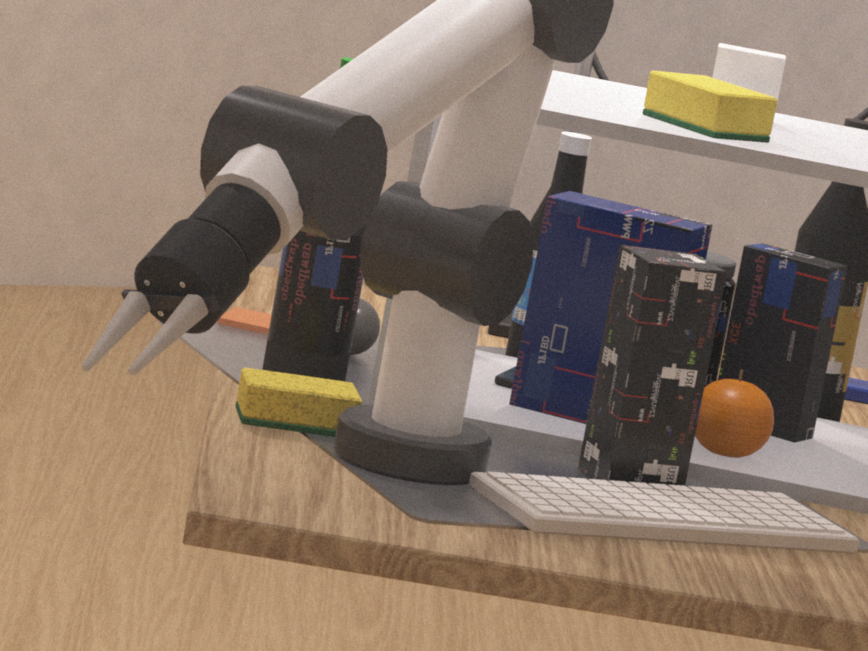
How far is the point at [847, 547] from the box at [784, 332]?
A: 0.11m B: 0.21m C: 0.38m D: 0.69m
C
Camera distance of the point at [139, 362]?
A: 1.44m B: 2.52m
B
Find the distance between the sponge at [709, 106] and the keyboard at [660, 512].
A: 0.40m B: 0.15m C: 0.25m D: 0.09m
A
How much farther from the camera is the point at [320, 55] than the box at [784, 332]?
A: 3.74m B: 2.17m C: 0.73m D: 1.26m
A
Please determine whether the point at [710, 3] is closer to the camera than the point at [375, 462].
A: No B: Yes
A
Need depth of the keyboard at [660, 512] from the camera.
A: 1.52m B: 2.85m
B
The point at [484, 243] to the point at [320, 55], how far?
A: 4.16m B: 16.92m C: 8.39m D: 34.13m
A
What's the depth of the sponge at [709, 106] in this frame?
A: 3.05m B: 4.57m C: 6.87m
A
